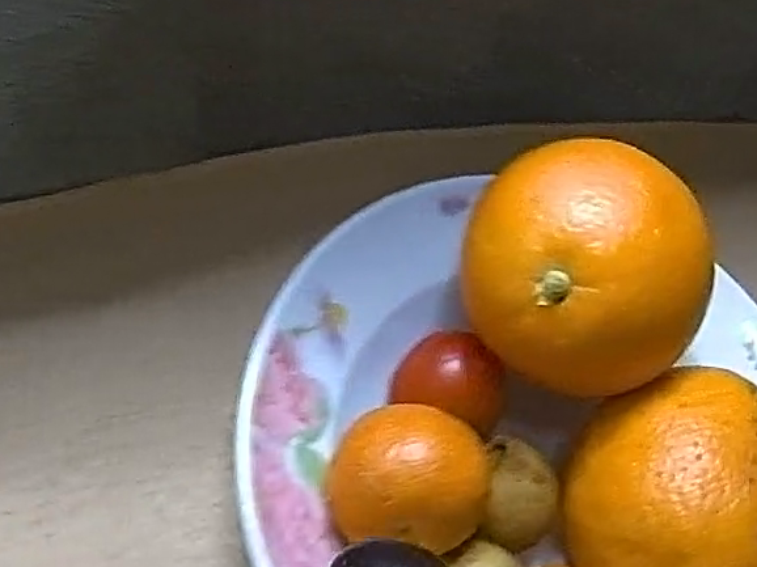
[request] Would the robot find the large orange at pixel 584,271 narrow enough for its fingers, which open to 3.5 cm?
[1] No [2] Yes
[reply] 1
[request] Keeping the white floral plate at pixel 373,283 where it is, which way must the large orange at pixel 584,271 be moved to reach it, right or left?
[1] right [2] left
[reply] 2
